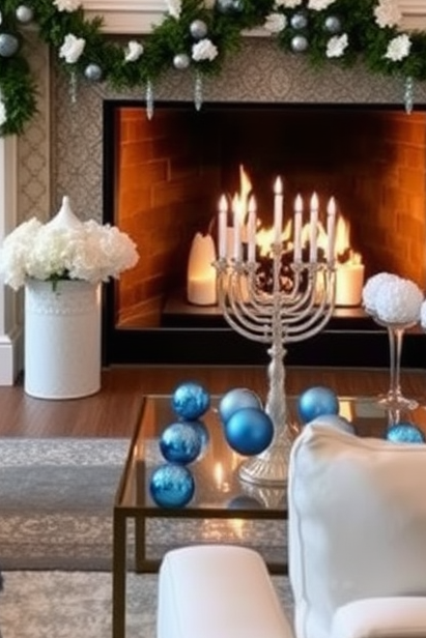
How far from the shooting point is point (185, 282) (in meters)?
5.43

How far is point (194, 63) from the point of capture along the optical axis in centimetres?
456

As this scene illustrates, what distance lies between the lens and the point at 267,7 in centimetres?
452

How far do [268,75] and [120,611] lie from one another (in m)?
2.75

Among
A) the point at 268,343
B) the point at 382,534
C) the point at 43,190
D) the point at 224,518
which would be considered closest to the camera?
the point at 382,534

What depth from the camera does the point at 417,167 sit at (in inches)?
197

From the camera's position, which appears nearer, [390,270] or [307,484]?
[307,484]

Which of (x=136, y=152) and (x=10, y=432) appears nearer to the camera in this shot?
(x=10, y=432)

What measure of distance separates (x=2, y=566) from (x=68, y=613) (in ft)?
1.03

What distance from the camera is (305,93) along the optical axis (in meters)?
4.80

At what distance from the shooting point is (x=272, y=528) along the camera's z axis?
11.1 feet

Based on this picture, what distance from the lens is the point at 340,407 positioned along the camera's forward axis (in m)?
3.10

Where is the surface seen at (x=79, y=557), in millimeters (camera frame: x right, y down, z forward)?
(-350, 620, 3237)

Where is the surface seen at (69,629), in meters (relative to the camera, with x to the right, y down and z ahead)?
(-0.33, 0.71, 2.88)

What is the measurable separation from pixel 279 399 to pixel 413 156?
239 centimetres

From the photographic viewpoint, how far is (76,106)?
4.85m

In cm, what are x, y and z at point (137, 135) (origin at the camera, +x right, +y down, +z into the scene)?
(-33, -79, 506)

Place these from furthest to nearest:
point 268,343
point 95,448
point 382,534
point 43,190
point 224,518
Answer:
point 43,190, point 95,448, point 268,343, point 224,518, point 382,534

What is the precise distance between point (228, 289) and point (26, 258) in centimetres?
156

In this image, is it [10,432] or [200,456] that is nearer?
[200,456]

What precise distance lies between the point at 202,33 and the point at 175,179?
928mm

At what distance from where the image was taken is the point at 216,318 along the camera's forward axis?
521 centimetres

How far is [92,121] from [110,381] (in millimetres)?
1070
